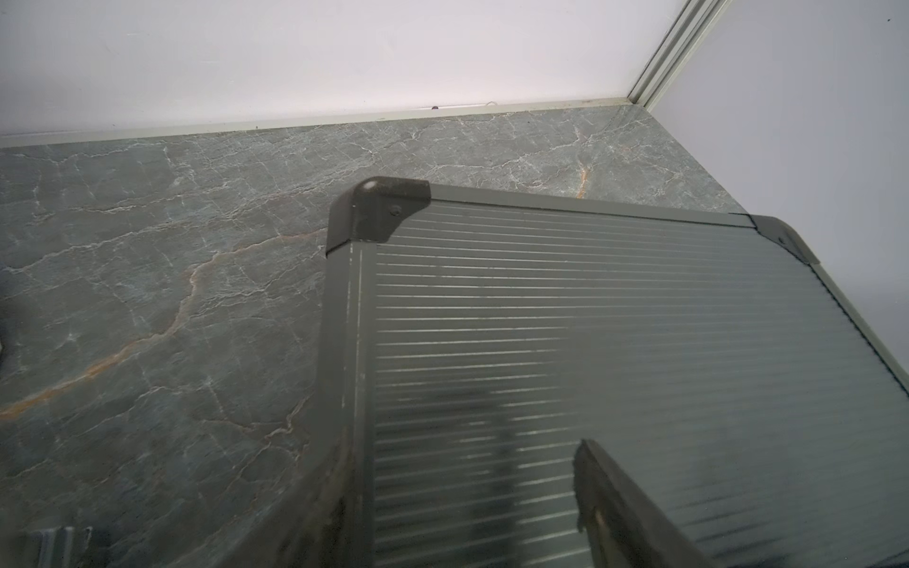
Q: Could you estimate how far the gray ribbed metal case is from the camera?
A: 13.4 cm
